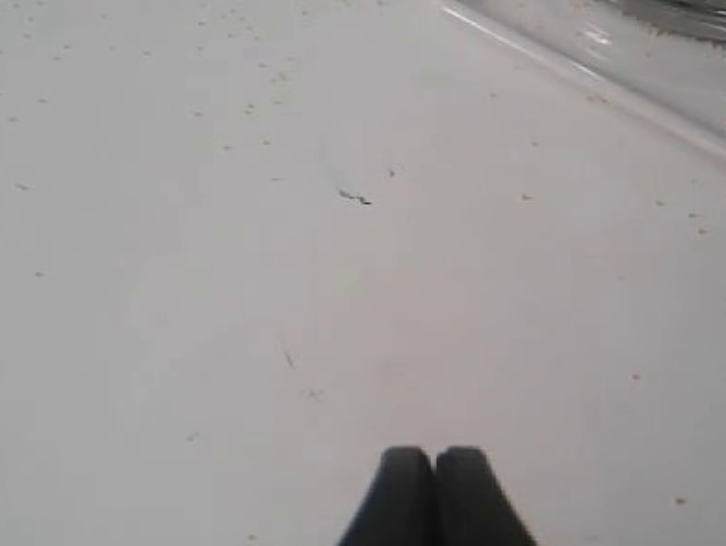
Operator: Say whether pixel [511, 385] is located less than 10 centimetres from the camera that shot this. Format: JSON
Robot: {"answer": false}
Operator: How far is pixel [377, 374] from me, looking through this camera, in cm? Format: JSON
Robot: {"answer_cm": 25.7}
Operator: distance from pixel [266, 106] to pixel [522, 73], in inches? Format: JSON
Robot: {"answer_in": 3.9}
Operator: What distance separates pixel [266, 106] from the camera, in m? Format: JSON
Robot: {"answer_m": 0.354}
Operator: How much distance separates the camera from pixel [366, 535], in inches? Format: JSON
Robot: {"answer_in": 3.6}
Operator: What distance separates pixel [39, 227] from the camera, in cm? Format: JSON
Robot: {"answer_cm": 32.4}
